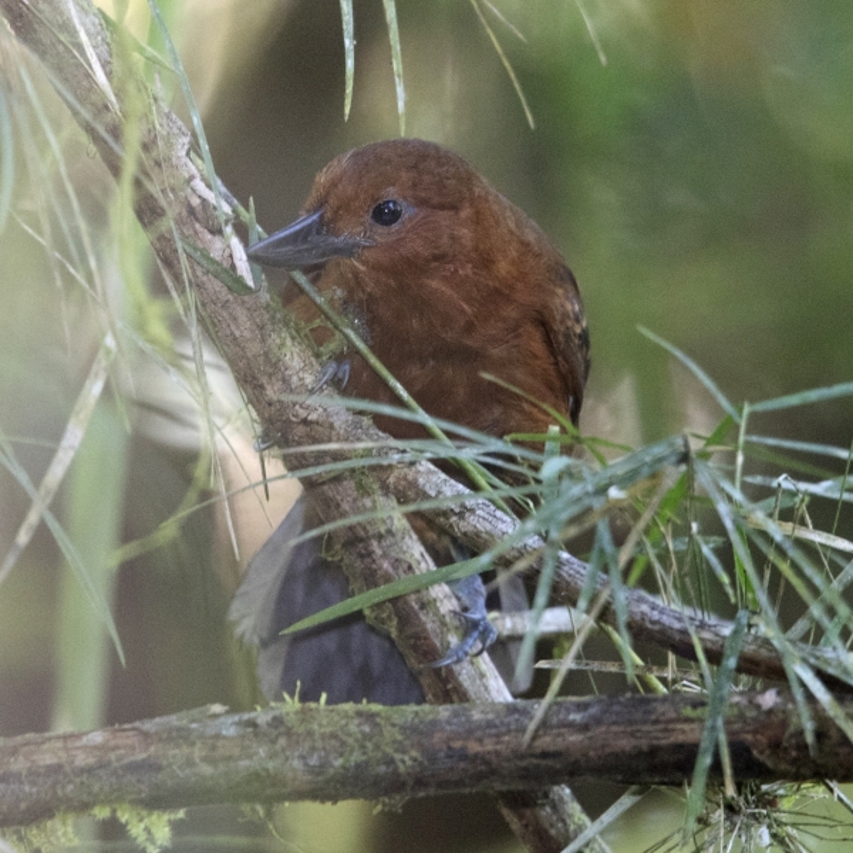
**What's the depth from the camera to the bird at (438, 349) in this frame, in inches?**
It's 14.4 in away.

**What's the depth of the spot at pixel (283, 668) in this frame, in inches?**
It's 15.5 in away.

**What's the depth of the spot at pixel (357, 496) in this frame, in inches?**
It's 11.9 in away.

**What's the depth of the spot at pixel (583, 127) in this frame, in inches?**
It's 17.9 in away.

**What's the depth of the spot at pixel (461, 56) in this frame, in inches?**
It's 17.8 in away.

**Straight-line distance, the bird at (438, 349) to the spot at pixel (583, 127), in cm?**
Approximately 11.5 cm.

